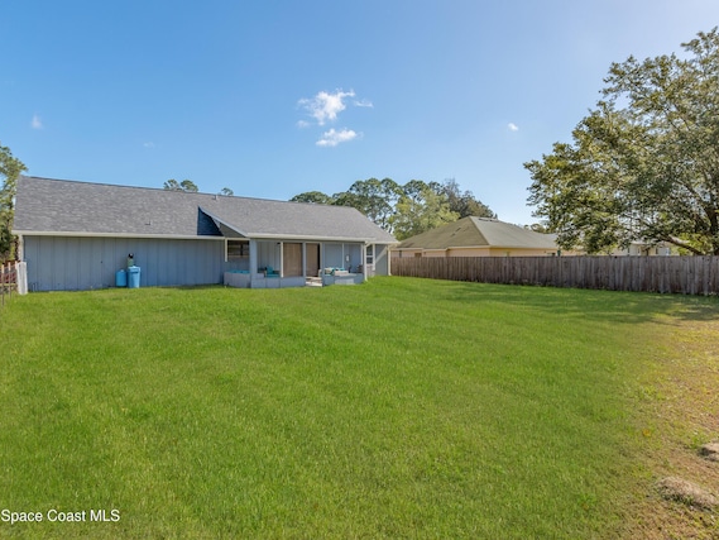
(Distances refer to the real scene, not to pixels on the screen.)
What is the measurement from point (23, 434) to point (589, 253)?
907 inches

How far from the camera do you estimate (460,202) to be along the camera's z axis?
5559cm

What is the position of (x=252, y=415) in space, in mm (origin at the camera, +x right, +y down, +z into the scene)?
(-1077, 1453, 3757)

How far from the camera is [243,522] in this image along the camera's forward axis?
7.58ft

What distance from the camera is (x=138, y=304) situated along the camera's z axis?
32.1ft

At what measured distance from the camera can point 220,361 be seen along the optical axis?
541 centimetres

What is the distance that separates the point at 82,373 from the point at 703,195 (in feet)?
76.5

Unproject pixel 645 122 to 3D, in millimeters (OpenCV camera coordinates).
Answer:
(14121, -7320, 18832)

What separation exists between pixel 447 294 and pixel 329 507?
11.8 metres

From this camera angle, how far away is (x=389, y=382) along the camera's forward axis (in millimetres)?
4654

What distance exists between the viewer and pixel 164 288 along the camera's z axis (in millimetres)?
13422

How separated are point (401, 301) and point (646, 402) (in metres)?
7.20

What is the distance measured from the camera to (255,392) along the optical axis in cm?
431

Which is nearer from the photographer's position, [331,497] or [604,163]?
[331,497]

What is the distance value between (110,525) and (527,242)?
29.3 meters

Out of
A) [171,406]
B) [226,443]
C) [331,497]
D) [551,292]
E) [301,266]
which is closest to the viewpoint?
[331,497]

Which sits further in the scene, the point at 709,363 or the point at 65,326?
the point at 65,326

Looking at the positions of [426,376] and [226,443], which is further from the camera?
[426,376]

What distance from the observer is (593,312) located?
993cm

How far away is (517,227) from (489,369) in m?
30.1

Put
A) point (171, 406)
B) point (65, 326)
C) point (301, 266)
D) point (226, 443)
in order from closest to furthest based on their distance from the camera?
1. point (226, 443)
2. point (171, 406)
3. point (65, 326)
4. point (301, 266)

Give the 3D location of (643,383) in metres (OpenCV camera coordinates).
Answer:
(3.61, 1.45, 4.84)

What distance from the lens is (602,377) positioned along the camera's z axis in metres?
4.98
